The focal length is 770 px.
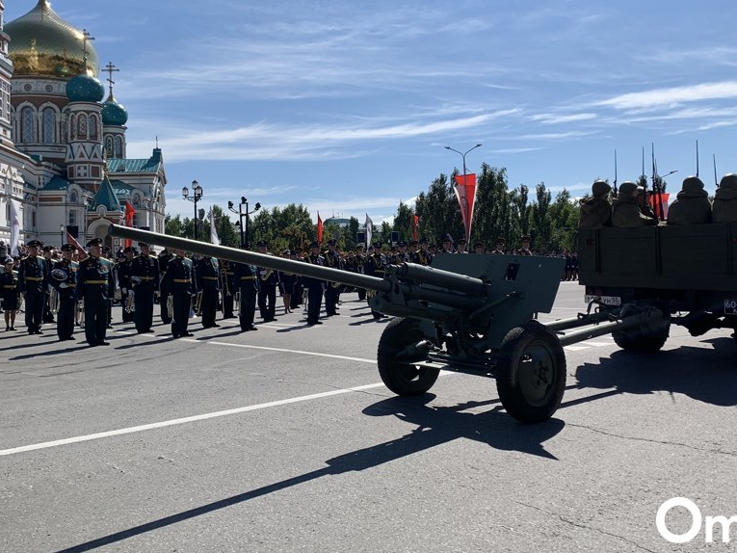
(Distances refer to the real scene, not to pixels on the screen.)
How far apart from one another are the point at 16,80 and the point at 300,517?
273 ft

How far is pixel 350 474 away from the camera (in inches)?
202

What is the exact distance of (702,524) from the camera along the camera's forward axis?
4247mm

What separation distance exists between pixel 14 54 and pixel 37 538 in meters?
84.2

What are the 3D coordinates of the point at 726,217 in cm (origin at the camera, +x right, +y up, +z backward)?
(422, 70, -919)

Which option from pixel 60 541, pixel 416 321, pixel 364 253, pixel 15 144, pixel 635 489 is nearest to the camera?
pixel 60 541

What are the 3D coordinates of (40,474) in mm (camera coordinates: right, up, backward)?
(-2215, -1339, -5109)

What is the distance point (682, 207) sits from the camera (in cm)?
966

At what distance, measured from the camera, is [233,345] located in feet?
42.0

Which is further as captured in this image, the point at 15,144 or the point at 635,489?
the point at 15,144

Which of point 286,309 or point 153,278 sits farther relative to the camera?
point 286,309

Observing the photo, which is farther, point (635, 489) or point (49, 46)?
point (49, 46)

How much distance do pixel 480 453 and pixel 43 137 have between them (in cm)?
8123

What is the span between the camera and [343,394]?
7957mm

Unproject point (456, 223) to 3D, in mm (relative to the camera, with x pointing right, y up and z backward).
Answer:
(7605, 4558, -66873)

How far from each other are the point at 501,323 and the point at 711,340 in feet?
20.8

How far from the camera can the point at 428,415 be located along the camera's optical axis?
695 centimetres

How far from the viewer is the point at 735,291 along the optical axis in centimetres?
897

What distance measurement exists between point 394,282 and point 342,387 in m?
2.03

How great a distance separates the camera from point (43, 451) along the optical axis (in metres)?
5.71

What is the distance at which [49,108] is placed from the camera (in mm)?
77397

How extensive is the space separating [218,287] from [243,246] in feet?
30.7

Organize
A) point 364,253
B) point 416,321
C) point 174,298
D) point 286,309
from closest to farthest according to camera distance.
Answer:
point 416,321 < point 174,298 < point 286,309 < point 364,253
